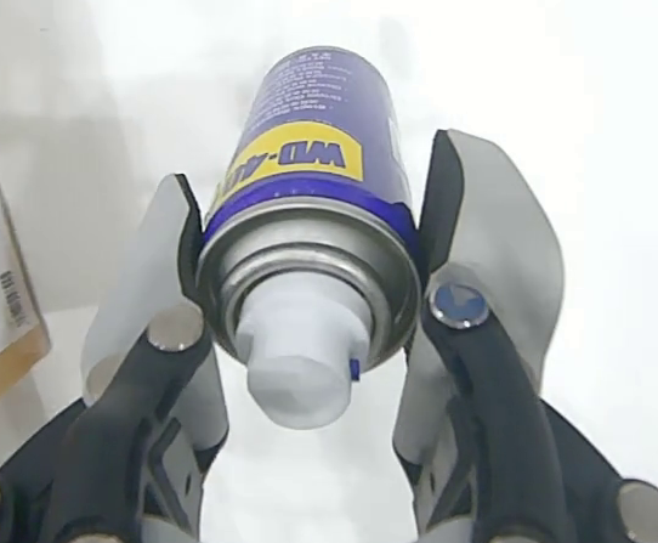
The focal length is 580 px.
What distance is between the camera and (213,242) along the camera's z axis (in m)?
0.102

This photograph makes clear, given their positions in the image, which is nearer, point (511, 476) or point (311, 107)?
point (511, 476)

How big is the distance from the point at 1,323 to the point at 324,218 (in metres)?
0.300

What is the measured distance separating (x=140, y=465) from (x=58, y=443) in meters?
0.014

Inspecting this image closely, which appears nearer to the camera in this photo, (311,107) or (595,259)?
(311,107)

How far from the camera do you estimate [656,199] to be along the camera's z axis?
0.273 m

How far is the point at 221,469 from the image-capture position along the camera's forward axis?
0.390 meters

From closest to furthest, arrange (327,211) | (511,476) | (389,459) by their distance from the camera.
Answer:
(511,476) < (327,211) < (389,459)

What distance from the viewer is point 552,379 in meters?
0.322

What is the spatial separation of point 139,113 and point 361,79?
0.195 m

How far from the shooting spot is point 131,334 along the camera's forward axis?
0.093 m

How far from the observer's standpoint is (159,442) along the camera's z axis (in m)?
0.082

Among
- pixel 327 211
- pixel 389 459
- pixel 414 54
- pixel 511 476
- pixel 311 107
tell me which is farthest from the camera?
pixel 389 459

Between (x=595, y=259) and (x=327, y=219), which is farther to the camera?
(x=595, y=259)

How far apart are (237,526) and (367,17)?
0.322 meters

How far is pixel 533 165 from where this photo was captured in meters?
0.277

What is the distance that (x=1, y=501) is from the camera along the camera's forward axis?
7.4cm

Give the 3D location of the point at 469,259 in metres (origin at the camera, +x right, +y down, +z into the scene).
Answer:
(0.021, -0.001, 0.092)

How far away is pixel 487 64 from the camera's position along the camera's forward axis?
0.260m

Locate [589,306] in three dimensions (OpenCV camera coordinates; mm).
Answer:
(130, 20, 302)

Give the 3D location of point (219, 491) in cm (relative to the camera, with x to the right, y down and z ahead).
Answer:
(-7.0, 13.7, 39.8)

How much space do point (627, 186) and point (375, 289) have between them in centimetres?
22.1

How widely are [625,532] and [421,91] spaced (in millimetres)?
229
